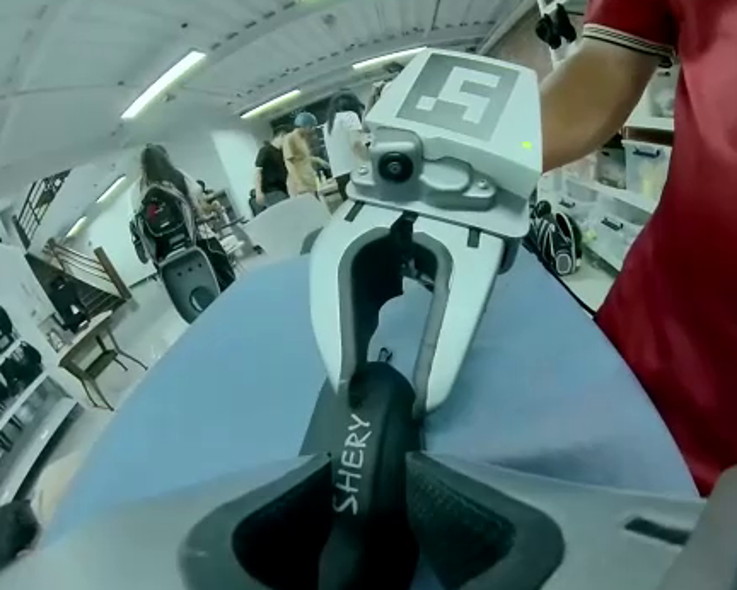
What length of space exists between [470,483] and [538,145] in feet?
0.48

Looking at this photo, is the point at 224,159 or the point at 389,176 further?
the point at 224,159

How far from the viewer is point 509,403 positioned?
0.532 feet

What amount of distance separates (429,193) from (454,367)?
92mm

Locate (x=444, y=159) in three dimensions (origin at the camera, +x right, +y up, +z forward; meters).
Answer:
(0.041, 0.075, 0.133)

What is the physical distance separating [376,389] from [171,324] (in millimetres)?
3532

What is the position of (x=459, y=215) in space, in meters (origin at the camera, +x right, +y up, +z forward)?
(0.049, 0.044, 0.135)

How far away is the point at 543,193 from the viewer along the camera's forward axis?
2.20m

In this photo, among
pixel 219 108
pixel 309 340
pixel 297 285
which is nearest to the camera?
pixel 309 340

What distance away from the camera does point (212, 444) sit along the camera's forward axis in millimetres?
194

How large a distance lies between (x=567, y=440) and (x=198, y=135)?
5.71m

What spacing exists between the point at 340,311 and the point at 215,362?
11.14 inches

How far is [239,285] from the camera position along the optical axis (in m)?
0.58

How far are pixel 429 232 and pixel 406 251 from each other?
21 millimetres

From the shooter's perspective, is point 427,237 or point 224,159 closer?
point 427,237

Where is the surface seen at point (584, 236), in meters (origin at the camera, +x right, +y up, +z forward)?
(1.642, 0.496, 1.647)

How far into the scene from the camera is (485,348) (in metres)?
0.21

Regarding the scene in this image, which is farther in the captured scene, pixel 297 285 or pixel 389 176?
pixel 297 285

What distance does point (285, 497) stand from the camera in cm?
5.7

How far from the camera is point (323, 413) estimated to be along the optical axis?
0.12m

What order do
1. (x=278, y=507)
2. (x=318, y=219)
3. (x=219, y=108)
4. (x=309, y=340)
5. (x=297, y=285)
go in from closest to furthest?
1. (x=278, y=507)
2. (x=309, y=340)
3. (x=297, y=285)
4. (x=318, y=219)
5. (x=219, y=108)

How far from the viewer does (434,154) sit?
0.13 metres

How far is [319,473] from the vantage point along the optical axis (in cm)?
7.7
